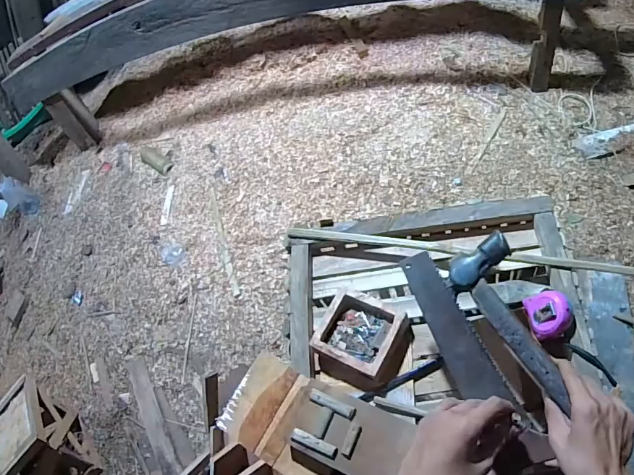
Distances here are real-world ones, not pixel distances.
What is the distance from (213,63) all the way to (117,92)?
0.563 metres

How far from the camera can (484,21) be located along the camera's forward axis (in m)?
1.337

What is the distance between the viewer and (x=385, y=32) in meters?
1.427

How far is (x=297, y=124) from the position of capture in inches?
55.31

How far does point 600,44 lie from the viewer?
4.415 ft

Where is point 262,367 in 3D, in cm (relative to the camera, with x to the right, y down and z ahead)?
(-8.0, 16.7, 57.7)

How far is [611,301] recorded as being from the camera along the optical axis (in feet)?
2.533

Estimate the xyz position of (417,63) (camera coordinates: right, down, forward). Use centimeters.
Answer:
(29.4, -57.6, 136.8)

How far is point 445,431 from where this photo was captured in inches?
14.32

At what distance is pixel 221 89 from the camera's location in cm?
155.4

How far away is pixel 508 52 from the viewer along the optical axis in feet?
4.237

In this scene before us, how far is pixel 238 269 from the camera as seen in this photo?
3.899 feet

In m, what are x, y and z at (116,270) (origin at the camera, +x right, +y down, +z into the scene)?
(-0.660, 0.086, 1.337)
